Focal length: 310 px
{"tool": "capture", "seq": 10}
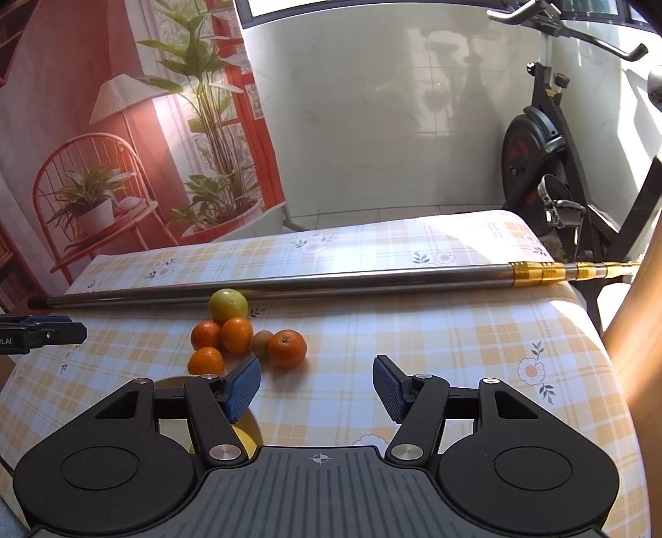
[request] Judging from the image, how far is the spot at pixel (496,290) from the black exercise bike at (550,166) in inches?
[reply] 29.0 inches.
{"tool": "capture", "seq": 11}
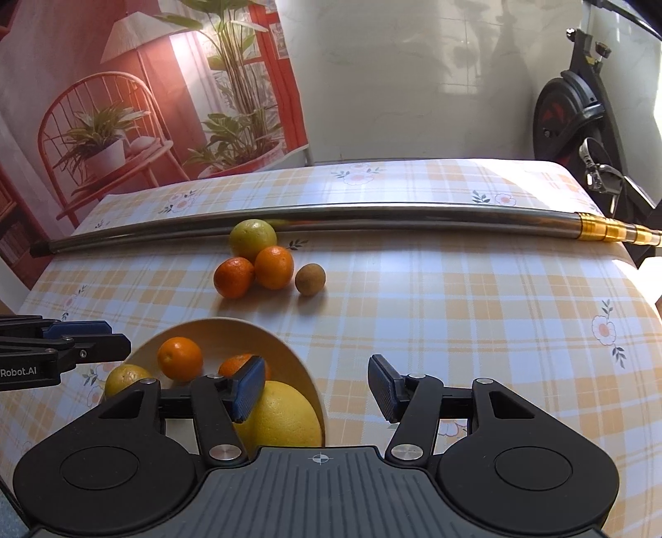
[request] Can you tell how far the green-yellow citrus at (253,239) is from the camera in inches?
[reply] 11.0 inches.
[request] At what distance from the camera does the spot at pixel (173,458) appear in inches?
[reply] 2.0 inches.
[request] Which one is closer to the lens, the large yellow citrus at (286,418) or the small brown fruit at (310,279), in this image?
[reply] The large yellow citrus.
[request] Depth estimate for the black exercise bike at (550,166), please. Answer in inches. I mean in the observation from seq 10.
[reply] 27.0 inches.
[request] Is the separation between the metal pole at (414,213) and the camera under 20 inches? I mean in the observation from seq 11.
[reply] Yes.
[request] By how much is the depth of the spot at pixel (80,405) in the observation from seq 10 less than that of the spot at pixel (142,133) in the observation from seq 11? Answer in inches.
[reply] 17.9 inches.
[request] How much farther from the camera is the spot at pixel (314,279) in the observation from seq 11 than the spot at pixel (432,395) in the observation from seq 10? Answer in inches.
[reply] 6.8 inches.
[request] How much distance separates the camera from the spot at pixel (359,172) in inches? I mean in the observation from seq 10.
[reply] 52.1 inches.
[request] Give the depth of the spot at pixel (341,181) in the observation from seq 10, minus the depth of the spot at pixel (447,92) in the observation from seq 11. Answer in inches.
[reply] 14.0 inches.
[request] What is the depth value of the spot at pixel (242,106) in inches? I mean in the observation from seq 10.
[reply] 37.3 inches.
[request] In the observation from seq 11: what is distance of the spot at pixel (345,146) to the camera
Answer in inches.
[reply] 51.1 inches.
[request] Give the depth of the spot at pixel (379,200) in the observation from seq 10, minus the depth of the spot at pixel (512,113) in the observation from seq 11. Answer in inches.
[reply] 16.9 inches.
